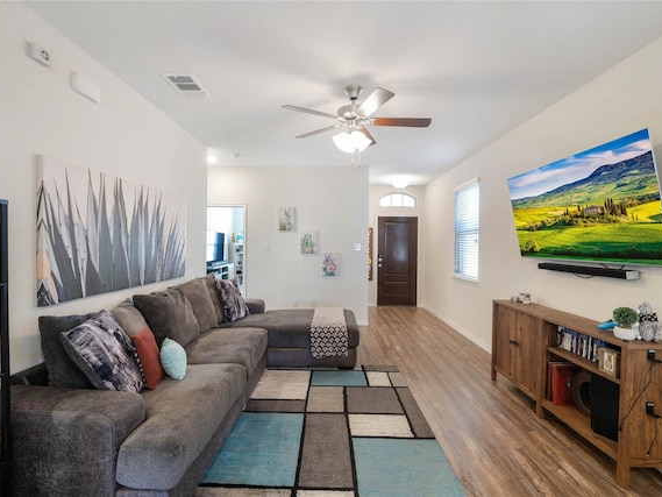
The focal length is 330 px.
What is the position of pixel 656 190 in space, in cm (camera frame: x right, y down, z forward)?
(187, -33, 193)

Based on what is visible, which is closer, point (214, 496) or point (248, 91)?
point (214, 496)

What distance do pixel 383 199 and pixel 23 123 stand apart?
6398 millimetres

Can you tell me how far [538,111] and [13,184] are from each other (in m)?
4.08

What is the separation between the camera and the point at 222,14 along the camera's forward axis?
184cm

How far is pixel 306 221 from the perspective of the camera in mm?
5484

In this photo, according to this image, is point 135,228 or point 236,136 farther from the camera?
point 236,136

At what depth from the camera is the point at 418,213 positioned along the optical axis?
24.5 feet

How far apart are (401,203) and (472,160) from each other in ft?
9.08

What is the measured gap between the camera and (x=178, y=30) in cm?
198

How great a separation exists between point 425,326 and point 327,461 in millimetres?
3949

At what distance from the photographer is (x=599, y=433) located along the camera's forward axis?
2169mm

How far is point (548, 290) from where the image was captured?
3122 millimetres

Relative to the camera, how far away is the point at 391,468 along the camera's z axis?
78.9 inches

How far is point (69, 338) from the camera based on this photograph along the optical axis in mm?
1646

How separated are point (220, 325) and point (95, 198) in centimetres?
177

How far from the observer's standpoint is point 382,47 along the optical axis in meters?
2.14

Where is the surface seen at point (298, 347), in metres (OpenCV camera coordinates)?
(-0.35, 1.07, 3.54)

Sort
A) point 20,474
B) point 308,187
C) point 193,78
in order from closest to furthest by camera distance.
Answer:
point 20,474 < point 193,78 < point 308,187

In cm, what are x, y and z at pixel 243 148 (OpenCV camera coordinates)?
(-119, -136, 444)

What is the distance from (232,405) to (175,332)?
0.78 metres

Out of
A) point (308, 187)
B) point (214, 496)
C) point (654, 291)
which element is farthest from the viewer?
point (308, 187)

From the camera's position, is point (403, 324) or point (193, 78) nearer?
point (193, 78)
